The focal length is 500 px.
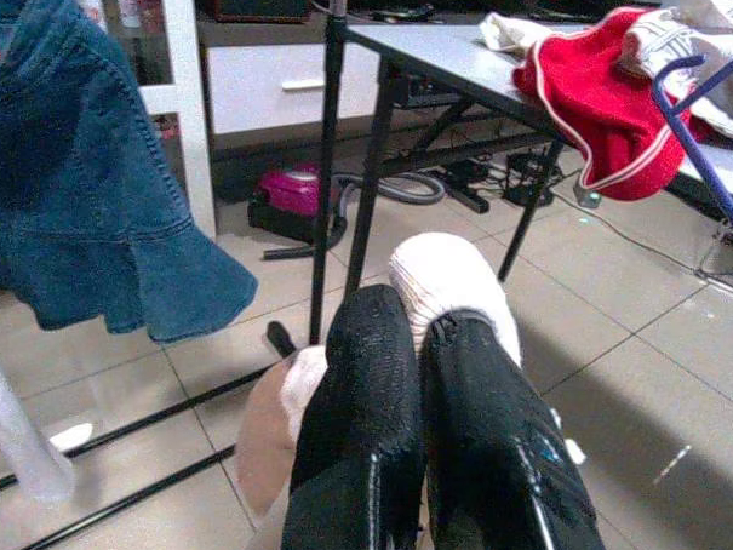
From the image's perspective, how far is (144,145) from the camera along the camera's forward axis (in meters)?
0.430

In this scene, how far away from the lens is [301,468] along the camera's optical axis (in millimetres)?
65

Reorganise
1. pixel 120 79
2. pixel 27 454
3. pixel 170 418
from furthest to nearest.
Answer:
pixel 170 418 > pixel 27 454 > pixel 120 79

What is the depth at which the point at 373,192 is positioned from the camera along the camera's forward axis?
84.5 cm

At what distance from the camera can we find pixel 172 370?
1040 millimetres

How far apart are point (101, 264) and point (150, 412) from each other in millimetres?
539

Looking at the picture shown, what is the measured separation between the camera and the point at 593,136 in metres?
0.448

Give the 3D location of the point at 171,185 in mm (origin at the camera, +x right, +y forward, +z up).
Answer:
(-180, 457, 82)

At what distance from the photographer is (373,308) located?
8.0 cm

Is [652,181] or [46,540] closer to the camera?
[652,181]

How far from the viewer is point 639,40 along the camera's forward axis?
488 mm

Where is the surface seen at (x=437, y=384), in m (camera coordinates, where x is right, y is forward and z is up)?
(0.010, 0.071, -0.016)

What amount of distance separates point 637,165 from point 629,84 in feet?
0.423

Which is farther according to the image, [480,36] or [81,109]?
[480,36]

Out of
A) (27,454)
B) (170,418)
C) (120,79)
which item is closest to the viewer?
(120,79)

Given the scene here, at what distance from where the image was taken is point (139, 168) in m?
0.438

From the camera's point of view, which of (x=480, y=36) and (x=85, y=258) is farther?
(x=480, y=36)

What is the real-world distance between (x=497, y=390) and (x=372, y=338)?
19 mm

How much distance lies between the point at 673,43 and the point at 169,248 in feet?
1.759

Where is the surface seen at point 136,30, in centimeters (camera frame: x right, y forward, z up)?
(-46.4, 99.6, 49.3)

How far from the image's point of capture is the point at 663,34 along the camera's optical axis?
484 millimetres

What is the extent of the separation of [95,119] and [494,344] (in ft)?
1.461

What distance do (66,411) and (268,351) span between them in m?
0.400
